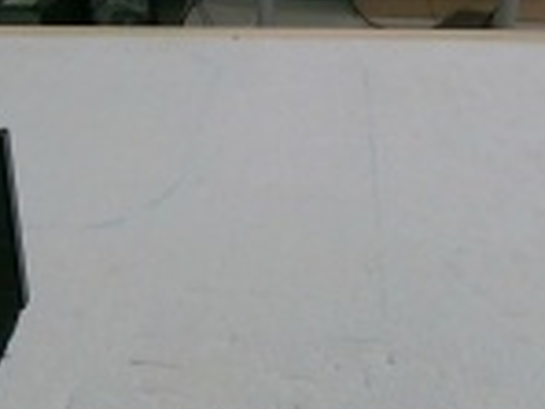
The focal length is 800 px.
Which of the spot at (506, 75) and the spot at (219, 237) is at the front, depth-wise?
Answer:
the spot at (219, 237)
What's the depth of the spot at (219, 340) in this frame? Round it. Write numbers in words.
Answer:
nine inches
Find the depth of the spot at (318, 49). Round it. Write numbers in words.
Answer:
sixteen inches
